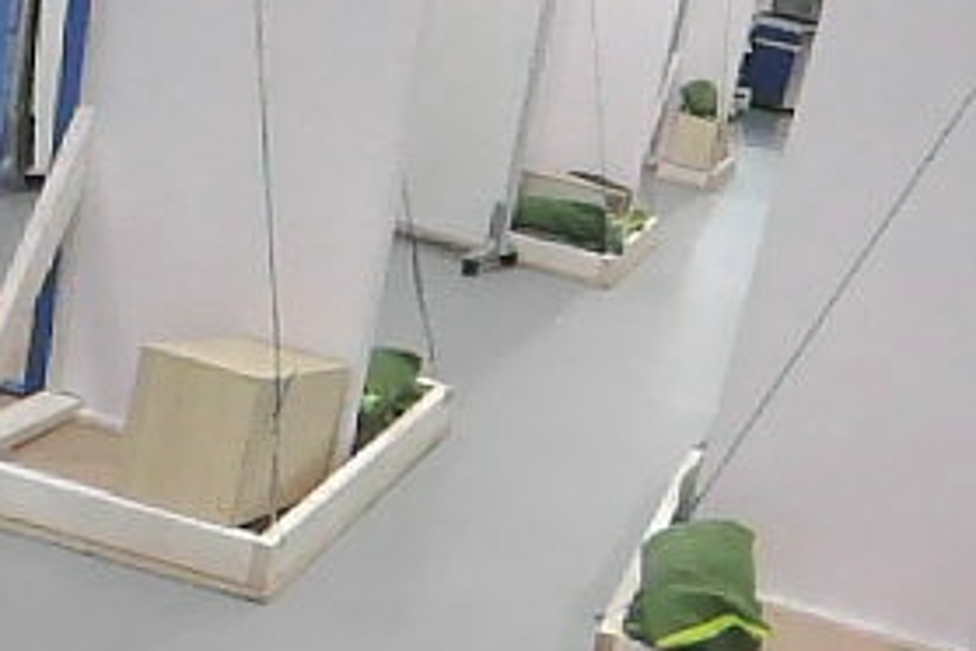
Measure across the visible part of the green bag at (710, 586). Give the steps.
Physical size ≈ 17.3 cm
Edge pixels: (643, 577), (754, 593)
Size in the image = √((754 − 643)² + (593 − 577)²) = 112 px
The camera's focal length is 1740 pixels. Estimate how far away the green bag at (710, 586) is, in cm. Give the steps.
Depth = focal length × physical size / size in the image = 1740 × 17.3 / 112 = 268.8 cm
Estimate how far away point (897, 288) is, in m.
2.898
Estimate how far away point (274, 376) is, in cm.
272.6
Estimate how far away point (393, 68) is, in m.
2.877
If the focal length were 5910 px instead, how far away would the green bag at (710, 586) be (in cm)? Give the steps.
Depth = focal length × physical size / size in the image = 5910 × 17.3 / 112 = 912.9 cm
